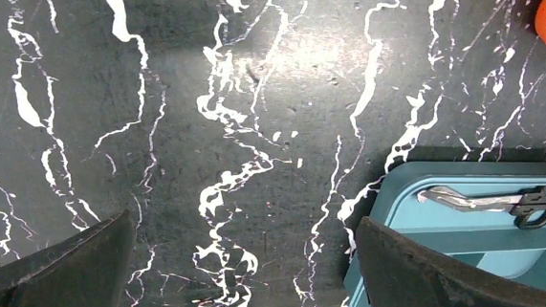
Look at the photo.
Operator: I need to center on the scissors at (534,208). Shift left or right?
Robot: right
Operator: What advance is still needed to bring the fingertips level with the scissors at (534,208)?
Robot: 98 millimetres
